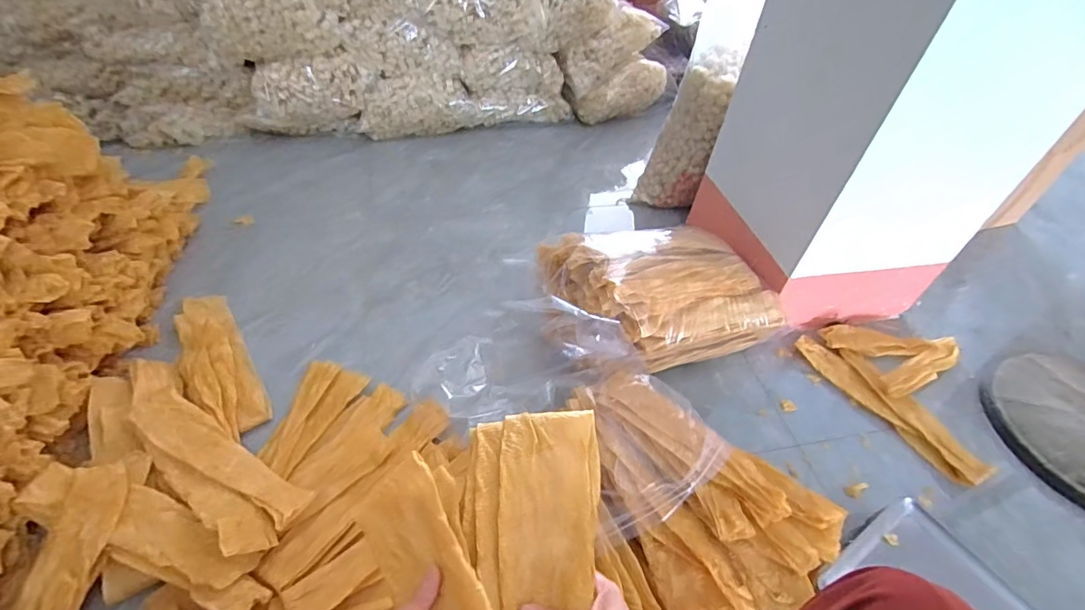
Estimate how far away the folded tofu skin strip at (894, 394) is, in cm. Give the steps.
Opposite edges: (802, 334), (983, 481)
Actual size: about 49.1 cm
Size in the image = sqrt((983 - 802)^2 + (481 - 334)^2) = 233 px
Focal length: about 510 px
Distance = focal length * actual size / size in the image = 510 * 49.1 / 233 = 107.5 cm
